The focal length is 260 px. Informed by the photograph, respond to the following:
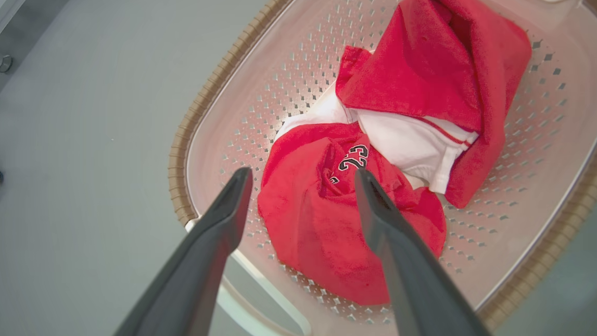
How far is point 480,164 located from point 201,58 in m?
0.39

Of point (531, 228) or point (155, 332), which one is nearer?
point (155, 332)

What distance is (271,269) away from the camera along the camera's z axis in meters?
0.19

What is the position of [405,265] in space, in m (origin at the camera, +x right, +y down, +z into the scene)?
(0.028, 0.026, 0.067)

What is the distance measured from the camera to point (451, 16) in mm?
171

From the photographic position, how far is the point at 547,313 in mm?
256

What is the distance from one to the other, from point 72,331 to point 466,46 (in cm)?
62.0

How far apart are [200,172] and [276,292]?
101 mm

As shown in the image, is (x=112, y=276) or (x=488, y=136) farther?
(x=112, y=276)

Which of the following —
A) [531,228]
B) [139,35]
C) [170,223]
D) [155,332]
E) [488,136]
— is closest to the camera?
[155,332]

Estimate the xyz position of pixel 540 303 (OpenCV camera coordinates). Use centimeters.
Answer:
(25.4, 14.4, 25.9)

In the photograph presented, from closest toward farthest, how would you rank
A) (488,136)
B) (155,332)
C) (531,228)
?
(155,332) < (531,228) < (488,136)

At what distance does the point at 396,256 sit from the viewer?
70mm

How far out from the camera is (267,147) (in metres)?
0.27

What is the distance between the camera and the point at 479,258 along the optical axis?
0.19 metres

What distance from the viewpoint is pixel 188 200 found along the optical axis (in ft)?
0.59

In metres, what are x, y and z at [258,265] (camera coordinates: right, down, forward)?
(-0.028, 0.068, 0.177)

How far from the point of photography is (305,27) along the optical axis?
216 mm

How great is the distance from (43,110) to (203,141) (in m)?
0.50

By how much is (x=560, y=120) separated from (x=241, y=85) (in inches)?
10.03

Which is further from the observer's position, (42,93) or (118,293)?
(42,93)

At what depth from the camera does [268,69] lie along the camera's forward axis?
0.701 ft

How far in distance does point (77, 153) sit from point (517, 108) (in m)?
0.62
